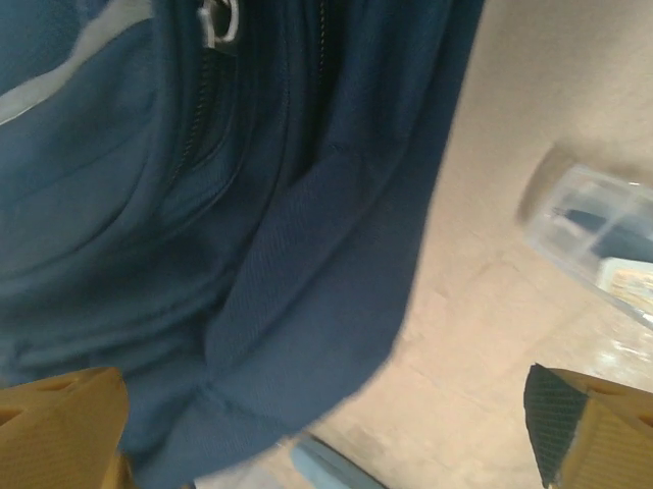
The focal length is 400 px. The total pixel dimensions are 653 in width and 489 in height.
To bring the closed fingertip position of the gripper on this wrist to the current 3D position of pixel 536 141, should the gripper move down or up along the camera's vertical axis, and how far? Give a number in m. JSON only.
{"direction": "up", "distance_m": 0.074}

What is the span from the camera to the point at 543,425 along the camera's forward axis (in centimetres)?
8.7

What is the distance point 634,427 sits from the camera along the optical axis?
0.214ft

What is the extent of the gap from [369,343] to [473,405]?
0.19m

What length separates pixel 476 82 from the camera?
16.1 centimetres

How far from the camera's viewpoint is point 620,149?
5.70 inches

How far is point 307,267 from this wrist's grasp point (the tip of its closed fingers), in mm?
35

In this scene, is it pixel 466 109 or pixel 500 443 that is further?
pixel 500 443

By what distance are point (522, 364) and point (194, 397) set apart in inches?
7.23

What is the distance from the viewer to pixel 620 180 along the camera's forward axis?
150 millimetres

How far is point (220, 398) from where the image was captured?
0.14 metres

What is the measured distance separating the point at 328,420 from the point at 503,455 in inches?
7.87

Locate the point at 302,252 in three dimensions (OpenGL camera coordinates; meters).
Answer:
(-0.006, -0.003, -0.116)

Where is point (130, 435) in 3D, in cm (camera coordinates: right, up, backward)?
(-7.0, -7.0, -14.3)

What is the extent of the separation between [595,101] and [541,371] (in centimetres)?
10.7

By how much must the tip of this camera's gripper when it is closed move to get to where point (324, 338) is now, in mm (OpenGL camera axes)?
(0, 4, -29)

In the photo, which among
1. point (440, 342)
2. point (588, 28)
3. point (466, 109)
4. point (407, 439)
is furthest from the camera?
point (407, 439)

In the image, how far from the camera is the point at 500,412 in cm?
26.3

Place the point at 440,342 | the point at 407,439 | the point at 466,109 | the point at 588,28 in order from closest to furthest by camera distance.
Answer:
1. the point at 588,28
2. the point at 466,109
3. the point at 440,342
4. the point at 407,439

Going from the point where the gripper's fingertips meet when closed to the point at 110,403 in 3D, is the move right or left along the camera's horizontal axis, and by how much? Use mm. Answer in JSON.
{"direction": "left", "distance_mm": 48}

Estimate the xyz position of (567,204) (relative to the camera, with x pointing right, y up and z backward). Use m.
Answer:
(0.102, 0.016, -0.166)

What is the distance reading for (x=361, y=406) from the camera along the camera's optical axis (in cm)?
37.5

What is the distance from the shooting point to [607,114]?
5.58 inches

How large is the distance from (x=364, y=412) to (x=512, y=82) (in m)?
0.32

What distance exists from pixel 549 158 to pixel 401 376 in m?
0.20

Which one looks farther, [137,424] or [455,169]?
[455,169]
